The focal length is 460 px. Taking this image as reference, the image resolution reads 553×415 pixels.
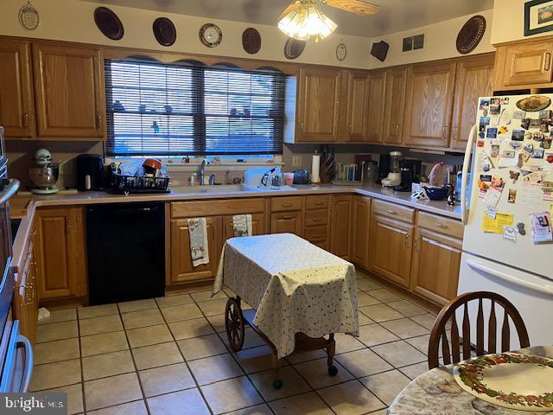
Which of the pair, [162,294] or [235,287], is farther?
[162,294]

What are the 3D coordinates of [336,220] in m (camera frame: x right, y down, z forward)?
(0.61, 0.14, 4.62)

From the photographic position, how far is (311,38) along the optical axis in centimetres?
441

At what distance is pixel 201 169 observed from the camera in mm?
4516

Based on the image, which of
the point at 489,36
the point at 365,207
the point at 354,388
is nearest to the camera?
the point at 354,388

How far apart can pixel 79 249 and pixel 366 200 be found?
2.62m

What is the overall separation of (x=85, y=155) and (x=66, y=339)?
1.56 meters

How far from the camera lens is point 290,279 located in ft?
7.87

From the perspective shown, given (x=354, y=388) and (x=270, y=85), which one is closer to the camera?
(x=354, y=388)

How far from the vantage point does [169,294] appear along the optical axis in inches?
159

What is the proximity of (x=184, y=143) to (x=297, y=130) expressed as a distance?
3.74ft

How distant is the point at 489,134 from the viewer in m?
2.87

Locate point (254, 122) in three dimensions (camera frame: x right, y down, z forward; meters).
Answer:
(-0.23, -0.89, 4.76)

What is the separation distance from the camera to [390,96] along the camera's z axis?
4.61 meters

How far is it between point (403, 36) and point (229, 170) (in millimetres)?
2143

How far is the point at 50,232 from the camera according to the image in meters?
3.50

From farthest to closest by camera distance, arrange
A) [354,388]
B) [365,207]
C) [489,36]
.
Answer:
[365,207] → [489,36] → [354,388]

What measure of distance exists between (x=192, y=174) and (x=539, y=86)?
9.86ft

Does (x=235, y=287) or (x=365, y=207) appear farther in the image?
(x=365, y=207)

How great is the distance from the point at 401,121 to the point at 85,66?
2.89 meters

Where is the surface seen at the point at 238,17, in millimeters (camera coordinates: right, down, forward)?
(-335, -1691, 4074)

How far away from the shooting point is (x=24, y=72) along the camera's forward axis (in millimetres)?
3527

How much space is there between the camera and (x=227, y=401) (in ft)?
8.29
